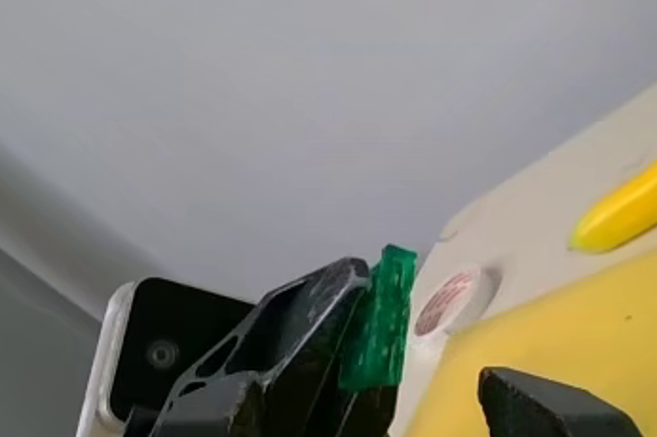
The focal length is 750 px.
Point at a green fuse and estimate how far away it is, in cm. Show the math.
Pixel: (375, 348)
Edge pixels: (369, 386), (390, 245)
Span in pixels = sqrt((390 - 369)**2 + (386 - 245)**2) = 143 px
Actual span ~ 1.9 cm
Distance = focal length * actual span / span in pixels = 750 * 1.9 / 143 = 10.0 cm
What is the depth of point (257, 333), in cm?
12.0
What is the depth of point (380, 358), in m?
0.100
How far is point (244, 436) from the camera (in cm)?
7.8
